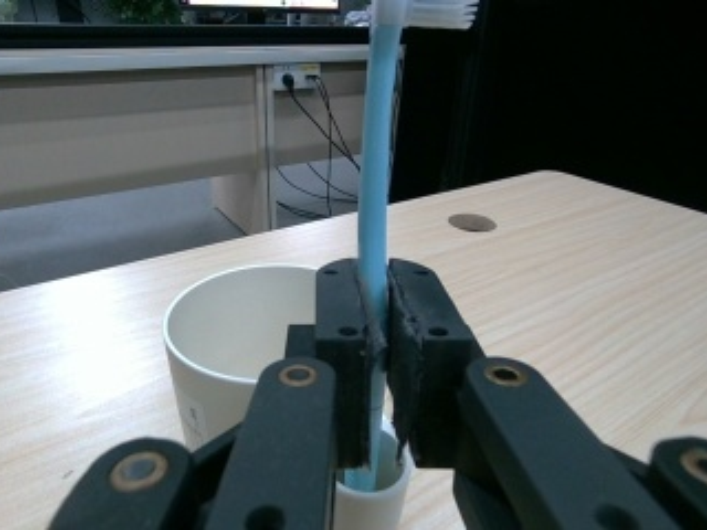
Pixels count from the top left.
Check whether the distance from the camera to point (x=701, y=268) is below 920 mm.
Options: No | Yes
Yes
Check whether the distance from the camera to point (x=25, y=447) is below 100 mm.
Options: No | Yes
No
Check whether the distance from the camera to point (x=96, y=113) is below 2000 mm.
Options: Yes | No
Yes
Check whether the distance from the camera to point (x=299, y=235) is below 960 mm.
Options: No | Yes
Yes
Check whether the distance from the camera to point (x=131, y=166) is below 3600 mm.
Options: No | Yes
Yes
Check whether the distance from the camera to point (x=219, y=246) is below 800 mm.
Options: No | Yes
Yes
